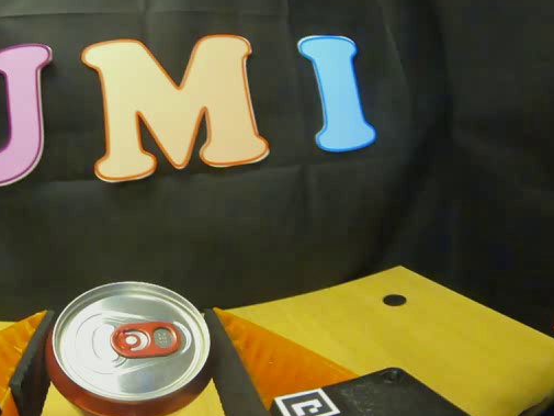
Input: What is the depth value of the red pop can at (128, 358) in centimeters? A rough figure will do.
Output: 10
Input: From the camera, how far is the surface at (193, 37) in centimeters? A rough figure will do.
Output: 58
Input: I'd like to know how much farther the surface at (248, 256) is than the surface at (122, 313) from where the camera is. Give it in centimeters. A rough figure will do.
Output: 61
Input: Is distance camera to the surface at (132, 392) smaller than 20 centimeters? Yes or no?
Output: yes
